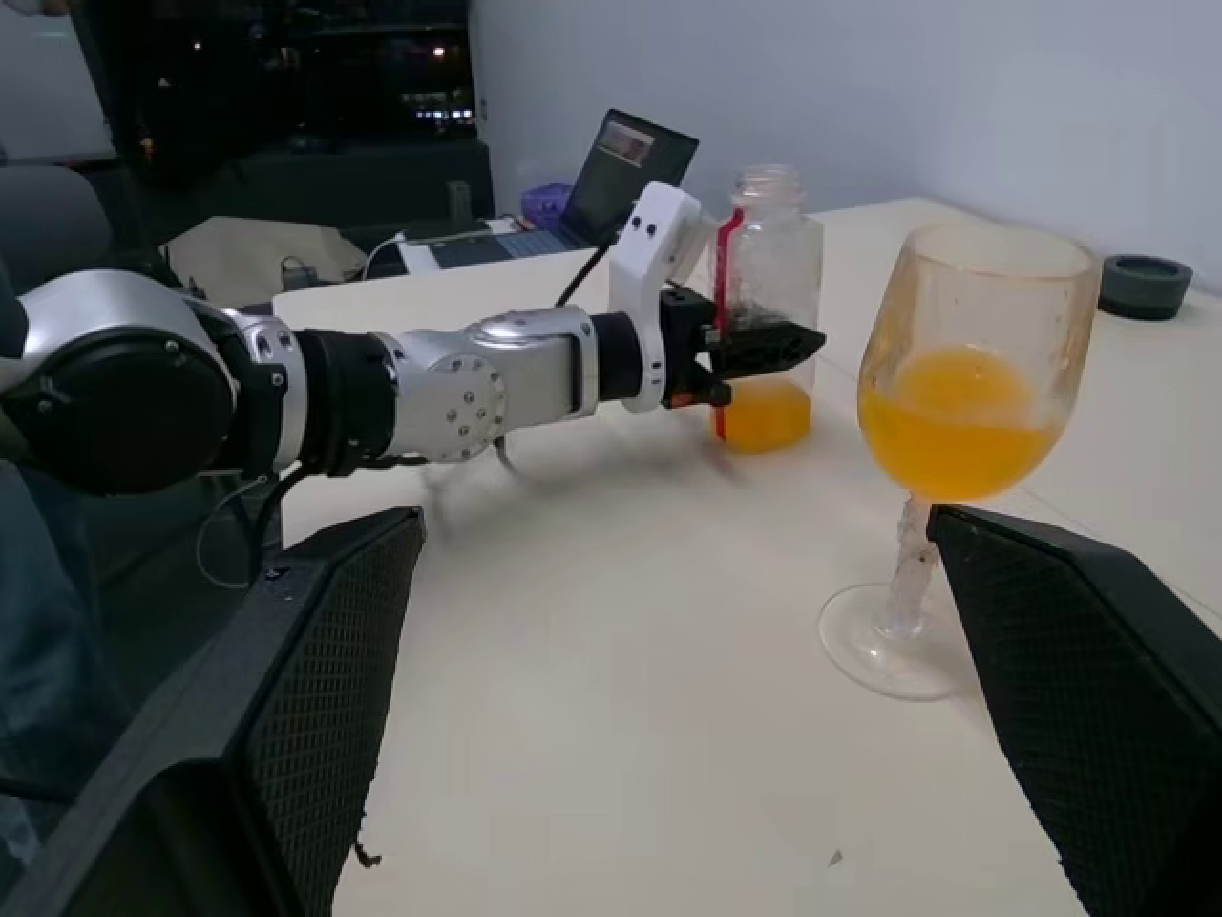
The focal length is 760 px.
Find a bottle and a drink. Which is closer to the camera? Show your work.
Bottle: pixel (770, 249), depth ≈ 38.8 cm
Drink: pixel (951, 430), depth ≈ 22.2 cm
Compare the depths: 22.2 < 38.8
Closer to the camera: drink
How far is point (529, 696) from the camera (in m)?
0.305
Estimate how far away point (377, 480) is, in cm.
43.5
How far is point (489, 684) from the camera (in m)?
0.311
